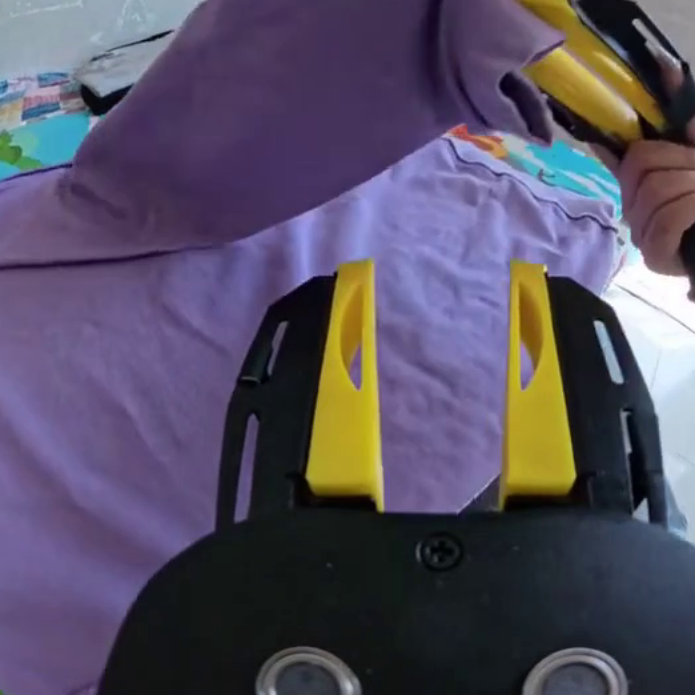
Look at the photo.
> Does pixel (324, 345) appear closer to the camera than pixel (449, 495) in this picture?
Yep.
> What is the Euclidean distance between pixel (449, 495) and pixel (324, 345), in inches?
7.1 inches.
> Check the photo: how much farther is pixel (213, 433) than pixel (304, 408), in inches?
5.7 inches.
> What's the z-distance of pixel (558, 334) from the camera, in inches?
3.2 inches.
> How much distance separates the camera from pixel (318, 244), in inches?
12.2 inches.
